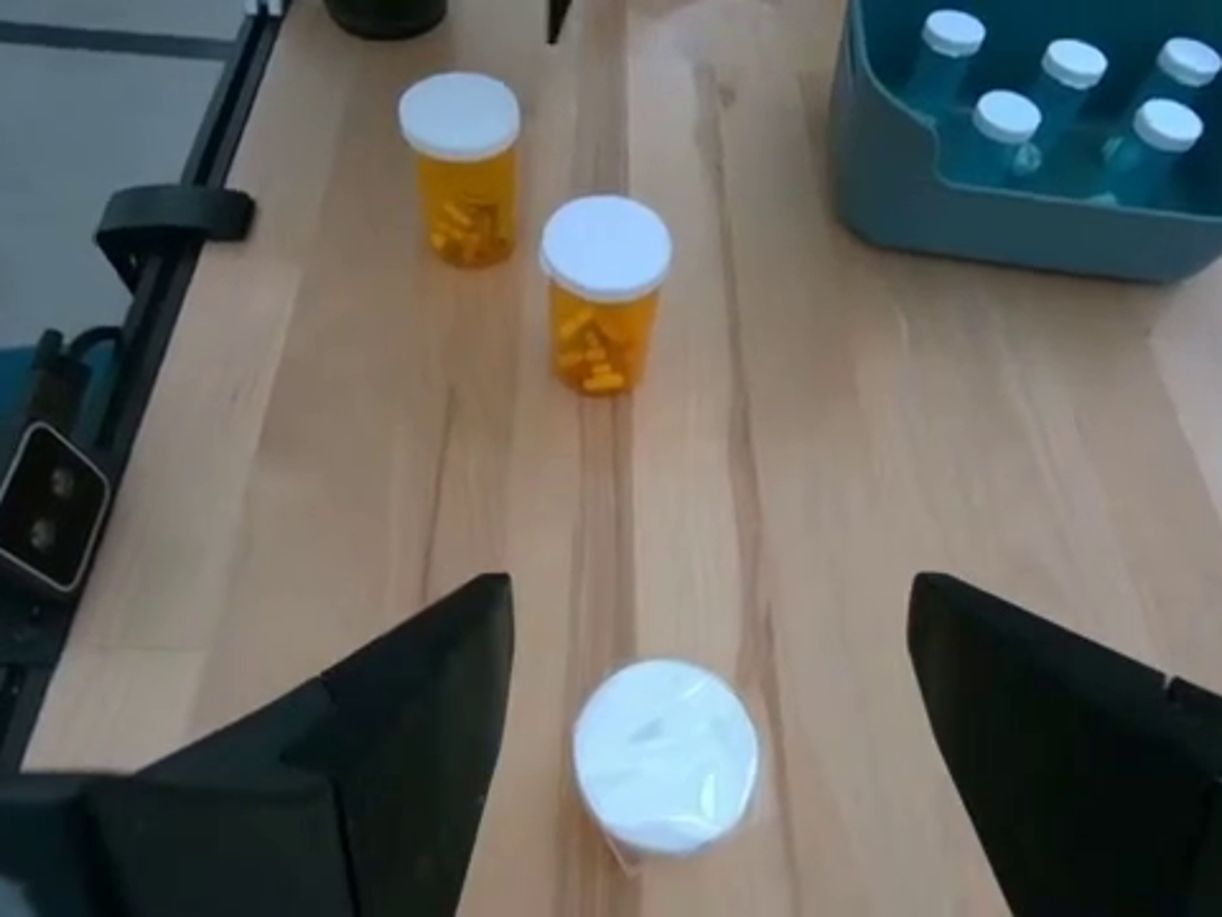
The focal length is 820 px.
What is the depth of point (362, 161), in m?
0.386
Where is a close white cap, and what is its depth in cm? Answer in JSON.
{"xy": [668, 755], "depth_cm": 19.7}
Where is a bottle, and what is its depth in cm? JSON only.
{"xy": [950, 36], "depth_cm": 37.0}
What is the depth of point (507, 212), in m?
0.342
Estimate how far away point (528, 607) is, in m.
0.282
